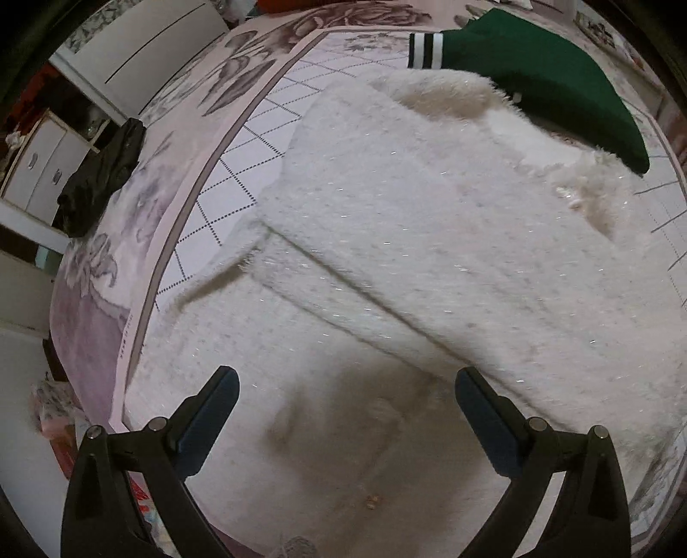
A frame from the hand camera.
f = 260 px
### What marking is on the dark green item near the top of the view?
White stripes at one end

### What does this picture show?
Your gripper is above a bed where a pale, fuzzy cloth or garment lies partly folded, with a dark green item near the top and some furniture and clutter around the edges.

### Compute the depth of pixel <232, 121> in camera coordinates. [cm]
32.6 centimetres, roughly.

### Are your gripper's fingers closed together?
No, they're apart.

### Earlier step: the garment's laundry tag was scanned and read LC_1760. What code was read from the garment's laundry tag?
The laundry tag's code was LC_1760.

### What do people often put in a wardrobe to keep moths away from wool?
Cedar blocks or lavender sachets

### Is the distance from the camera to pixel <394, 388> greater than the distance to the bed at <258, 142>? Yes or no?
No.

